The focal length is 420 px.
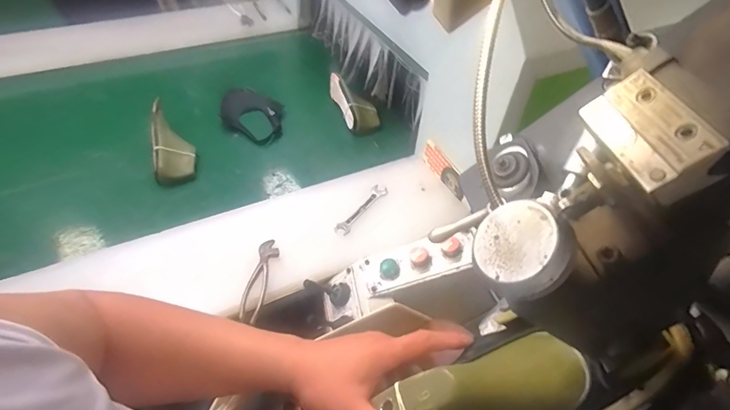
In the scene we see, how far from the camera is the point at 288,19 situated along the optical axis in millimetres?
1573

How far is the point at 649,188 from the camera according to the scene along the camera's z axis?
165 mm

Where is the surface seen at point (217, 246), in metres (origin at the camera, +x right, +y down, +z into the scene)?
(-0.306, 0.086, 0.866)

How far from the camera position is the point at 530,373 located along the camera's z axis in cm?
33.0

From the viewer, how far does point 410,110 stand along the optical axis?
1069 millimetres

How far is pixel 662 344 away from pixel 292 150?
0.96m

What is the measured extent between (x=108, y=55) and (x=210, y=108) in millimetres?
556

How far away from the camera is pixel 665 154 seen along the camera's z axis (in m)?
0.16

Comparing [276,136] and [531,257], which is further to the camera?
[276,136]

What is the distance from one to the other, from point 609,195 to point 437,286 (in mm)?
583

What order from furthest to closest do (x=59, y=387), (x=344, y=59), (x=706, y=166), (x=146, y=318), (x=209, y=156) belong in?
1. (x=344, y=59)
2. (x=209, y=156)
3. (x=146, y=318)
4. (x=59, y=387)
5. (x=706, y=166)

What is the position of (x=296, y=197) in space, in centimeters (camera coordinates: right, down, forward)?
(-15.7, -1.7, 96.6)

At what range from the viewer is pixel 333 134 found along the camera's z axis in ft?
3.87

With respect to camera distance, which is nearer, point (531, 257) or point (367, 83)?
point (531, 257)

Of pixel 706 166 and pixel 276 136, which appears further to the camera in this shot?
pixel 276 136

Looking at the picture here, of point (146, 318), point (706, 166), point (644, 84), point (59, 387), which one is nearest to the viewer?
point (706, 166)

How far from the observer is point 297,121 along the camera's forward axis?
1.22 meters

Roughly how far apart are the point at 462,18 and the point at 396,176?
85.7cm

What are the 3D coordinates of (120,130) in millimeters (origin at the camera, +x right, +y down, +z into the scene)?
(-732, -223, 1259)

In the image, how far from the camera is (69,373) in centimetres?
25.8

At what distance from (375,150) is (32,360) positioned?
0.98 metres

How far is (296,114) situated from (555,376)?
105.2 centimetres

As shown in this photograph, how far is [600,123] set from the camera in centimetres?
19.0
